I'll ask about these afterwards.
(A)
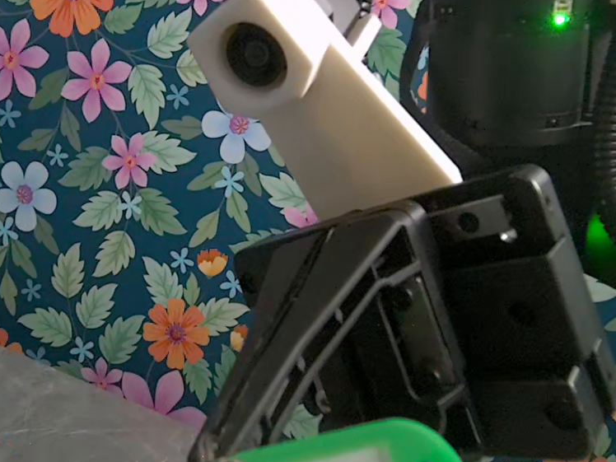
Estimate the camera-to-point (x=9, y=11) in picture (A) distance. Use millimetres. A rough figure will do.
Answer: 644 millimetres
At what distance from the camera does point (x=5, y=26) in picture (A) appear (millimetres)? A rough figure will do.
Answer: 647 millimetres
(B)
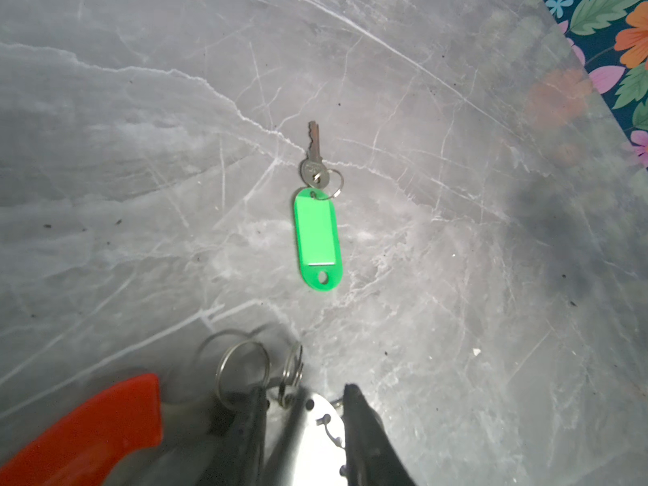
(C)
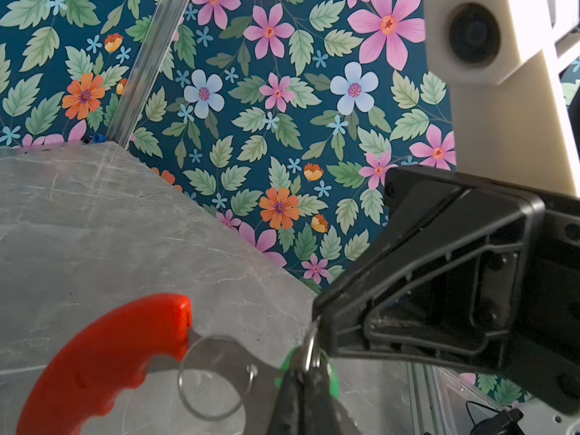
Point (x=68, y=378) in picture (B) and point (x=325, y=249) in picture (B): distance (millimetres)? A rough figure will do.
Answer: 103 millimetres
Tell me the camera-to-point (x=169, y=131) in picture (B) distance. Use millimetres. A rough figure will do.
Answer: 116 millimetres
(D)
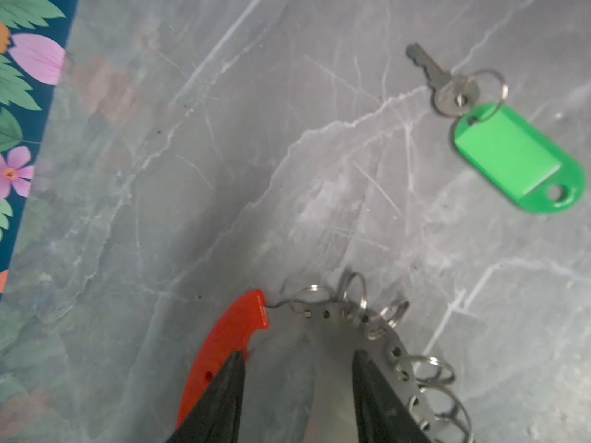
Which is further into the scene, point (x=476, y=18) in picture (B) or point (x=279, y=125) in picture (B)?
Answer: point (x=476, y=18) in picture (B)
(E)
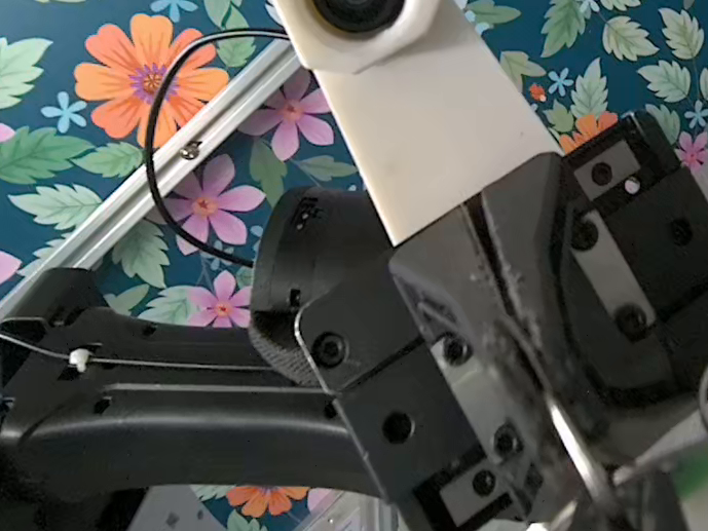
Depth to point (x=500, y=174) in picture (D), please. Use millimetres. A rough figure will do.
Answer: 97 millimetres
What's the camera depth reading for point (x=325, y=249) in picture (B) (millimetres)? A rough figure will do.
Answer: 132 millimetres
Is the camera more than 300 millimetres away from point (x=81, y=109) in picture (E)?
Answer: yep
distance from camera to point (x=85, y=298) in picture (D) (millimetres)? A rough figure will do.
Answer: 216 millimetres
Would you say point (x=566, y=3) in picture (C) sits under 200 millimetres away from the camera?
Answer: yep
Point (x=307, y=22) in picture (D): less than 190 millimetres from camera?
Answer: yep
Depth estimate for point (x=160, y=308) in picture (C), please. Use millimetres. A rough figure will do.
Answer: 133 millimetres
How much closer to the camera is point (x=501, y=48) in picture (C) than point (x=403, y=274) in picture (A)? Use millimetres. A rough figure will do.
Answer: 48 millimetres
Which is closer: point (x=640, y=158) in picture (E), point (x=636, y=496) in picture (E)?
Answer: point (x=636, y=496) in picture (E)
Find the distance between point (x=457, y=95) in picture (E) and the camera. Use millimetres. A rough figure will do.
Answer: 174 millimetres
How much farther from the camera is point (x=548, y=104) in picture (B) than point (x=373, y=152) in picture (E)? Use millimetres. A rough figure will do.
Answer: 137 millimetres
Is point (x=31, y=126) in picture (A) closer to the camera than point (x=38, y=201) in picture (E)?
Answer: yep
